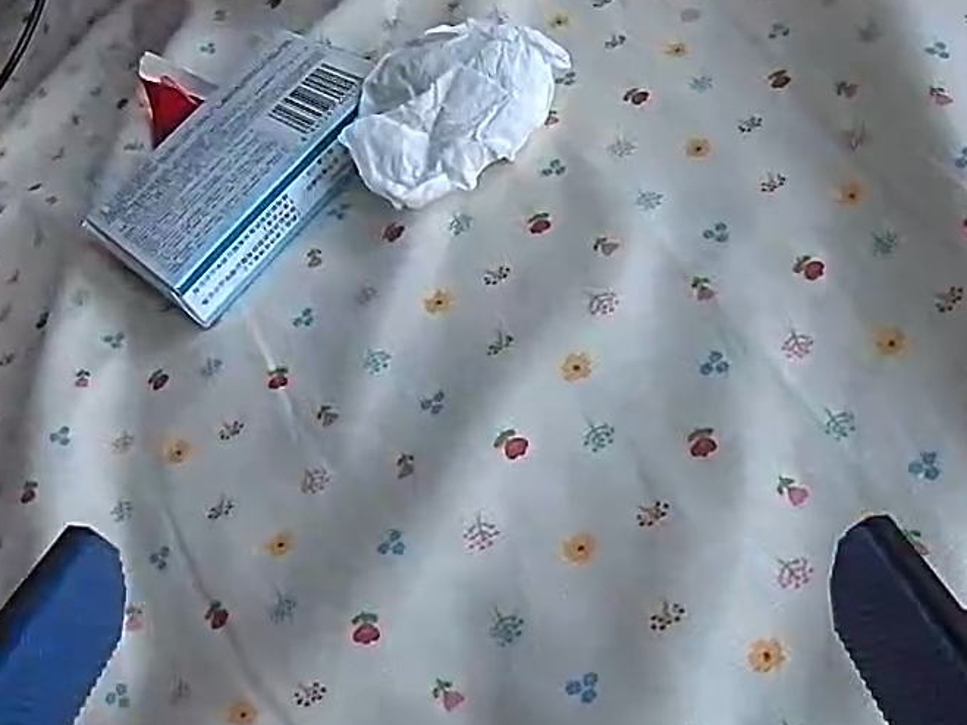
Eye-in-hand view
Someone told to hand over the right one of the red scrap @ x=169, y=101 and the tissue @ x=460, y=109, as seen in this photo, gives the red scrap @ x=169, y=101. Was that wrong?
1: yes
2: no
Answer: 1
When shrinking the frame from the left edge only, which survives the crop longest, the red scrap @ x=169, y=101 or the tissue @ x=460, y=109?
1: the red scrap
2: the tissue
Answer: 2
